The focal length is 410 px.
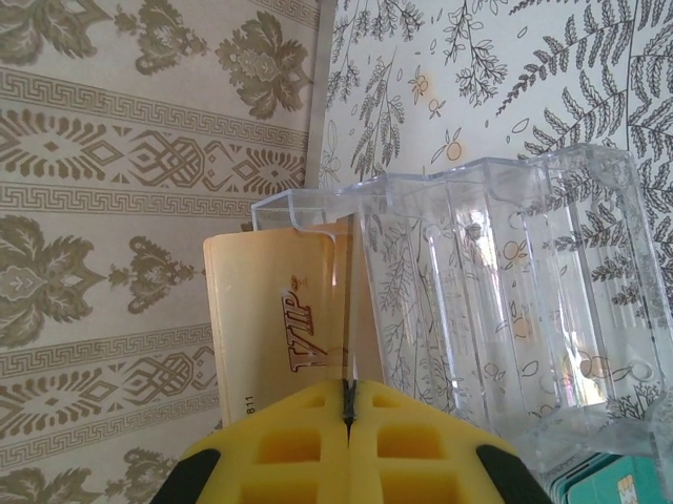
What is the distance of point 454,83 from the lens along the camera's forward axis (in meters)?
0.201

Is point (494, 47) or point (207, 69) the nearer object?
point (494, 47)

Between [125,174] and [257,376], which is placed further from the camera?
[125,174]

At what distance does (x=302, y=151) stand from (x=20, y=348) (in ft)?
0.698

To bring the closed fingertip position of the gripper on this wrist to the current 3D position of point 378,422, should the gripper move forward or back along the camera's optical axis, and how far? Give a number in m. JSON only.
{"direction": "back", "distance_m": 0.023}

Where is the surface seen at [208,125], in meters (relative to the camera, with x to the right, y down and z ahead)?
(-0.084, -0.081, 0.260)

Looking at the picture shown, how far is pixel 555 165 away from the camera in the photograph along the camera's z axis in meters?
0.167

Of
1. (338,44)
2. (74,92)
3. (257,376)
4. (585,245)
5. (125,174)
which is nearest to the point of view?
(257,376)

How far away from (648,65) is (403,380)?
178 mm

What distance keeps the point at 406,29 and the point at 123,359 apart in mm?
255

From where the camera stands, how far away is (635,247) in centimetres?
14.8

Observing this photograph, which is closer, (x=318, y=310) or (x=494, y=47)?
(x=318, y=310)

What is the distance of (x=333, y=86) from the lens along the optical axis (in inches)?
10.40

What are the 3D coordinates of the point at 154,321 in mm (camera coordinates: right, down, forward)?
(-119, 44, 260)

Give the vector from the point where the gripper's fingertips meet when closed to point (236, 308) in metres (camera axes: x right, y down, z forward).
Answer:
(-0.037, -0.016, 0.045)

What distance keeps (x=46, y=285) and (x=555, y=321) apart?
0.828ft

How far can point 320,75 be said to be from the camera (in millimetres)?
293

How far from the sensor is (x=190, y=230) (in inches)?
10.45

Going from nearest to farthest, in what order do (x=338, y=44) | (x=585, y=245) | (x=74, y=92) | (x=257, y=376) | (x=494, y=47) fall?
1. (x=257, y=376)
2. (x=585, y=245)
3. (x=494, y=47)
4. (x=74, y=92)
5. (x=338, y=44)

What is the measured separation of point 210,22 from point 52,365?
22.2 cm

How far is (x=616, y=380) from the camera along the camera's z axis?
15.4cm

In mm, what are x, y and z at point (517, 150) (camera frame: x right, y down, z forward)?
(78, -45, 179)

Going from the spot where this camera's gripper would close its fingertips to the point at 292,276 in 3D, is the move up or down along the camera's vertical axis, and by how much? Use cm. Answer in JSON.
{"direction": "up", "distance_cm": 2.6}

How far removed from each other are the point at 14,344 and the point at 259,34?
23.4 centimetres

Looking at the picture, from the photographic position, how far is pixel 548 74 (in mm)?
168

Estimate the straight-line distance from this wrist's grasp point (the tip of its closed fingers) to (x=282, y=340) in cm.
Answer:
5.1

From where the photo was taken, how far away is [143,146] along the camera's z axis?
23.7 centimetres
